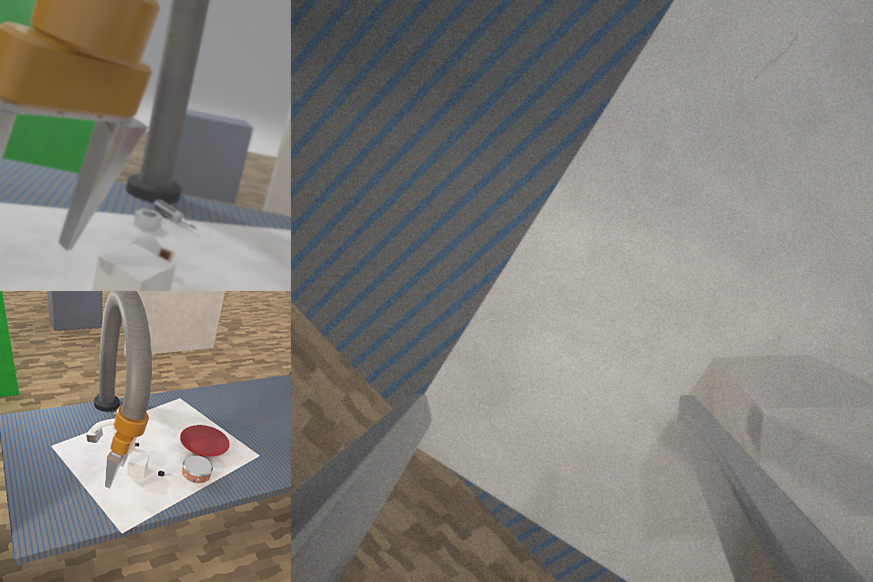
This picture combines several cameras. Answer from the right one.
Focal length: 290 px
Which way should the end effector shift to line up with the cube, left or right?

Right

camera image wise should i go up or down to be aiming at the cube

Down

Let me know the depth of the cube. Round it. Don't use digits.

Eleven centimetres

